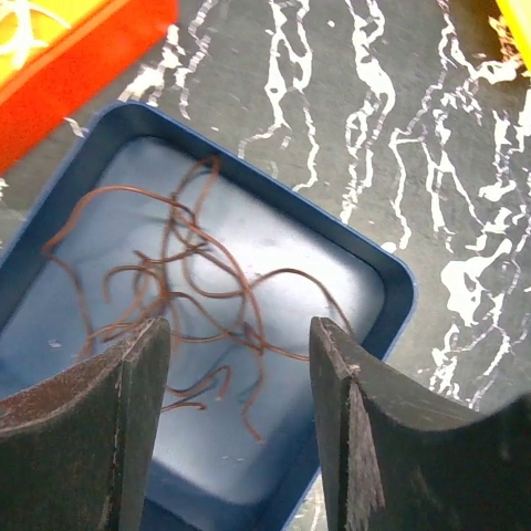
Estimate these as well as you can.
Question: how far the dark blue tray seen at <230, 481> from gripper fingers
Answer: around 0.166 m

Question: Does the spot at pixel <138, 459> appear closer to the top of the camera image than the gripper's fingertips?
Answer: no

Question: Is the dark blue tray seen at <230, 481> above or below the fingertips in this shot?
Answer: below

